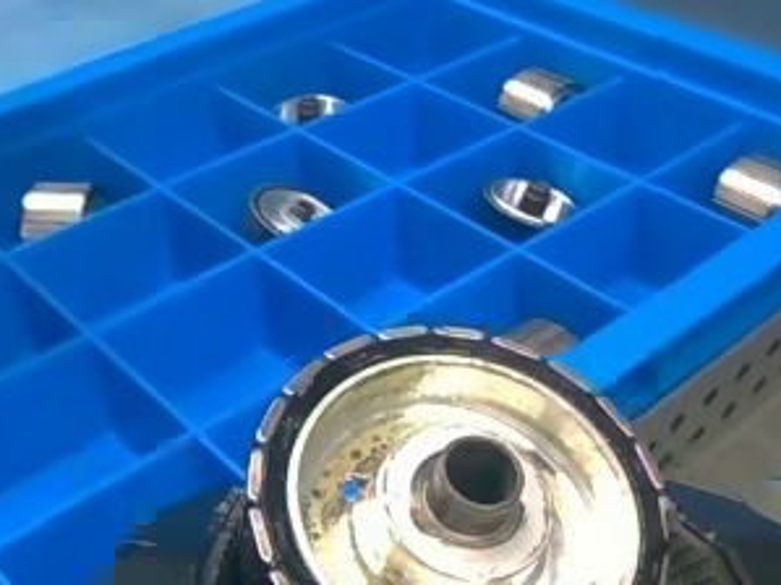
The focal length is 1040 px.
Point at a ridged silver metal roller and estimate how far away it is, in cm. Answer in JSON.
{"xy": [461, 515], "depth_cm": 8.3}
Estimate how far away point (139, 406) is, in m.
0.28
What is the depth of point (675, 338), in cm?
25.2
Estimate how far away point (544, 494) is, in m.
0.09
